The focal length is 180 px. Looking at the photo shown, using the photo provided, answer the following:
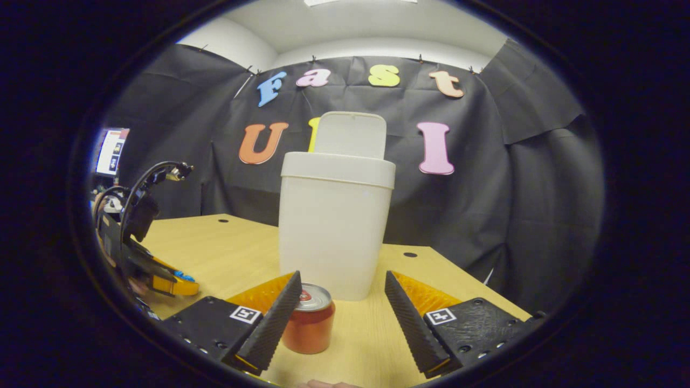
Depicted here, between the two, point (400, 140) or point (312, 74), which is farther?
point (312, 74)

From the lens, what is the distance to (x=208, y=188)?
89.7 centimetres

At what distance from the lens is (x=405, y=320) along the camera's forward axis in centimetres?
7.9

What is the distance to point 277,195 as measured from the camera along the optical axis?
839 millimetres

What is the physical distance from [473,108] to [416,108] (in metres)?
0.351

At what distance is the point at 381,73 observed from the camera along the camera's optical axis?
794mm

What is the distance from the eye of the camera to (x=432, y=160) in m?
0.700

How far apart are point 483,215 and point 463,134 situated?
0.467 metres

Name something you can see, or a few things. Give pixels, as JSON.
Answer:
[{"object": "upright red pop can", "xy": [310, 325]}]

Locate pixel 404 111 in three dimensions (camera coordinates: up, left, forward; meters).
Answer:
(0.526, -0.299, 0.763)

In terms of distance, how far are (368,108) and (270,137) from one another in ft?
1.908

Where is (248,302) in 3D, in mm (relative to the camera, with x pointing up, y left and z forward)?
(-76, 64, 79)

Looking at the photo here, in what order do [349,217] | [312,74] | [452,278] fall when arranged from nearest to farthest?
1. [349,217]
2. [452,278]
3. [312,74]

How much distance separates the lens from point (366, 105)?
80.3cm

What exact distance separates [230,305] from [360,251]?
23.4 centimetres

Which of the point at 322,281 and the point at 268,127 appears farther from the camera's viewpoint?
the point at 268,127

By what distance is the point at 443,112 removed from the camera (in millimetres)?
697

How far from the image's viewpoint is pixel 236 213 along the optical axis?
35.07 inches
